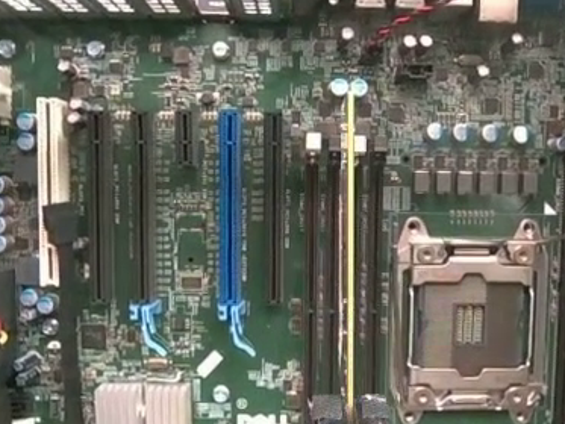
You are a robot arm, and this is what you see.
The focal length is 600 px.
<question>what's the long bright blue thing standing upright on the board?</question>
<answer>it's an expansion card slot on the motherboard.</answer>
<question>Please report the distance between the lens and the CPU socket at <468, 315>. In inches, please. Digits only.</question>
<answer>11.2</answer>
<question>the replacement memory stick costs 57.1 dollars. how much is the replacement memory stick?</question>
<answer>the replacement memory stick costs 57.1 dollars.</answer>
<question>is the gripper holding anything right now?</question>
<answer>nothing that can be seen</answer>
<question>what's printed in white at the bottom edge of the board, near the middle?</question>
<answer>a dell logo</answer>
